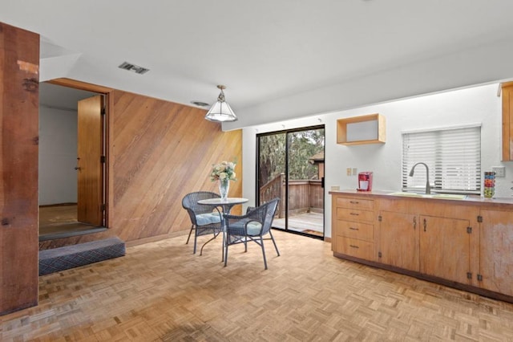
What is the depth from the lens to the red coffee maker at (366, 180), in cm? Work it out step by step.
Edge pixels: (365, 171), (365, 191)
Physical size across the line of sight ≈ 28.3 cm
Apparent size = 191 - 171 = 20 px
Focal length ≈ 250 px
Depth = focal length * physical size / apparent size = 250 * 28.3 / 20 = 353.8 cm
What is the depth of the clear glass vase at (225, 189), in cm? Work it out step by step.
Edge pixels: (224, 179), (224, 200)
Physical size across the line of sight ≈ 31.0 cm
Apparent size = 200 - 179 = 21 px
Depth = focal length * physical size / apparent size = 250 * 31.0 / 21 = 369.0 cm
